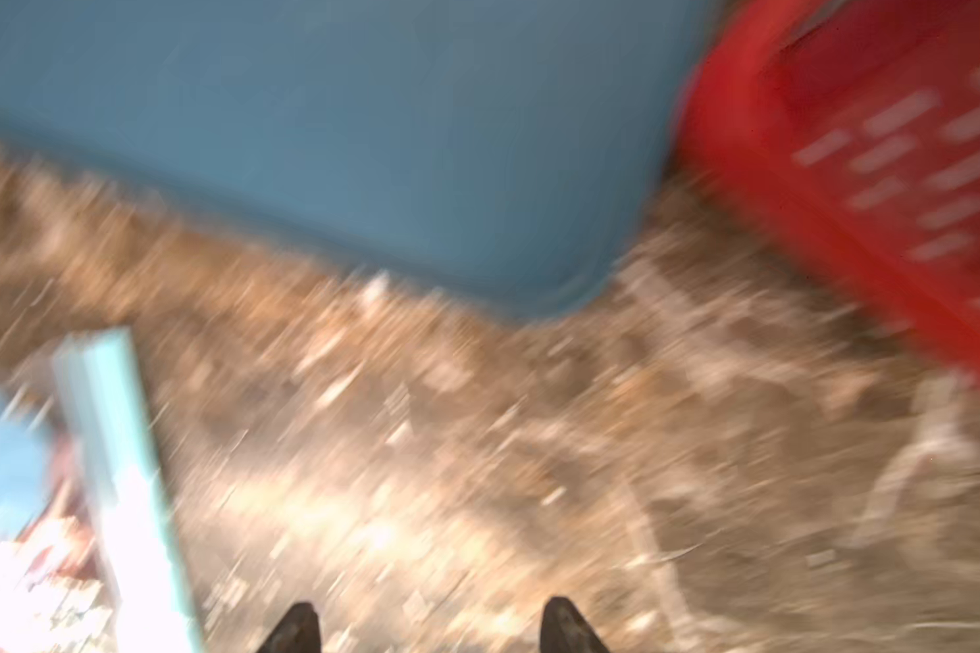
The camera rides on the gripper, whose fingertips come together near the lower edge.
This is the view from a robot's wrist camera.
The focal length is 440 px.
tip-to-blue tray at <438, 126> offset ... right: 0.002 m; up: 0.091 m; forward: 0.136 m
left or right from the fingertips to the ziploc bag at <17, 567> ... left
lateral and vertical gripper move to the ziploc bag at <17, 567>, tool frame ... left: 0.189 m; down: 0.077 m
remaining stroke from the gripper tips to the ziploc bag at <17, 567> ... 0.079 m
